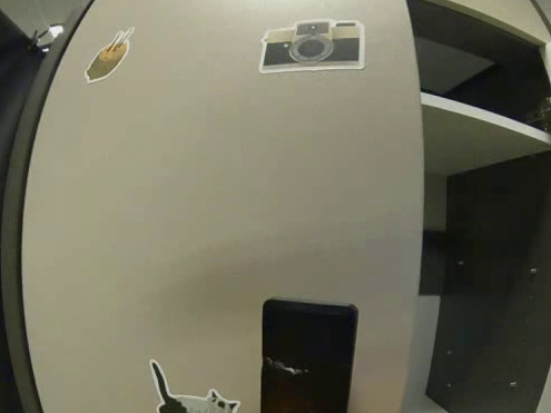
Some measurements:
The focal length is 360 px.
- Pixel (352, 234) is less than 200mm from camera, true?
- yep
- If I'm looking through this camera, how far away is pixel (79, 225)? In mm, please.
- 190mm
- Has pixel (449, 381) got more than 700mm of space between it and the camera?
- nope
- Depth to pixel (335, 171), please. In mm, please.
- 153mm
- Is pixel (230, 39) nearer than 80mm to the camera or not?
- nope
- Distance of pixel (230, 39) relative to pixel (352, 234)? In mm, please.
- 139mm
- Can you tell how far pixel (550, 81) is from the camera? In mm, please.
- 319mm
